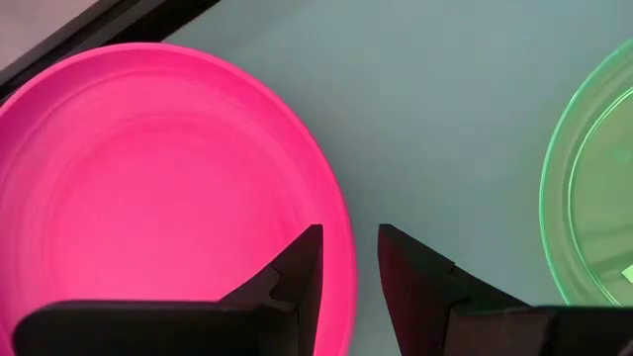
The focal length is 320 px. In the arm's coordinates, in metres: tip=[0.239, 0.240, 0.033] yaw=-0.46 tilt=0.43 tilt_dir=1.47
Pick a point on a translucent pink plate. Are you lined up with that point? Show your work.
Translucent pink plate: at (168, 181)
Going straight down, the gripper lands at: (355, 226)
Error right in the image ≈ -0.090 m
Error up in the image ≈ 0.021 m
Image right, in the arm's axes = (cos(yaw), sin(yaw)) = (cos(-0.46), sin(-0.46)) = (0.896, -0.444)
Image up, in the arm's axes = (-sin(yaw), cos(yaw)) = (0.444, 0.896)
Move = error right × image right + error up × image up = -0.090 × (0.896, -0.444) + 0.021 × (0.444, 0.896) = (-0.071, 0.059) m
Target = tip + move = (0.239, 0.240) + (-0.071, 0.059) = (0.168, 0.299) m
Length of the move = √((-0.071)² + 0.059²) = 0.092 m
Lined up (within 0.02 m)? 0.092 ≥ 0.02, so no
